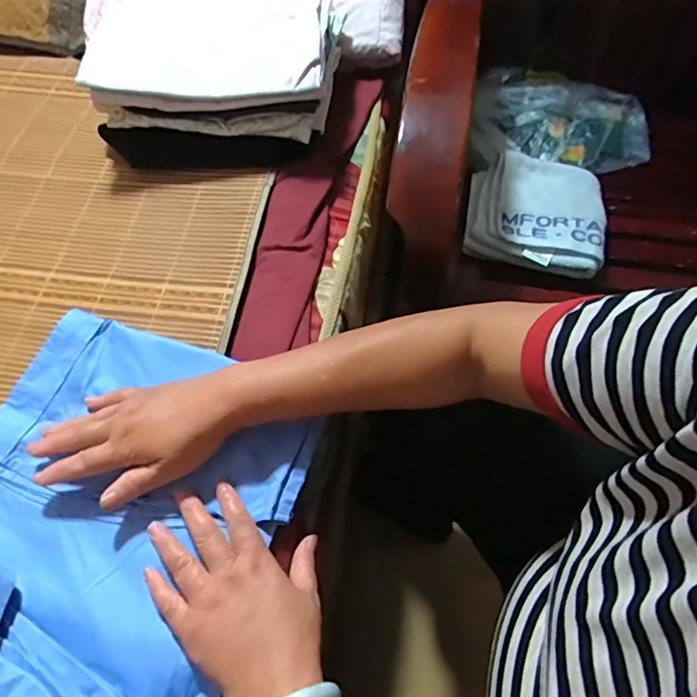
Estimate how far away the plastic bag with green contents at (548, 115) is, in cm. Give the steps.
Edges: (471, 121), (647, 127)
Actual size ≈ 28.9 cm
Size in the image = √((647 - 471)² + (127 - 121)²) = 176 px
Focal length ≈ 530 px
Depth = focal length × actual size / size in the image = 530 × 28.9 / 176 = 87.0 cm
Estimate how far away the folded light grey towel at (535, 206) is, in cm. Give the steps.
Edges: (468, 197), (606, 228)
Actual size ≈ 19.8 cm
Size in the image = √((606 - 468)² + (228 - 197)²) = 141 px
Depth = focal length × actual size / size in the image = 530 × 19.8 / 141 = 74.4 cm
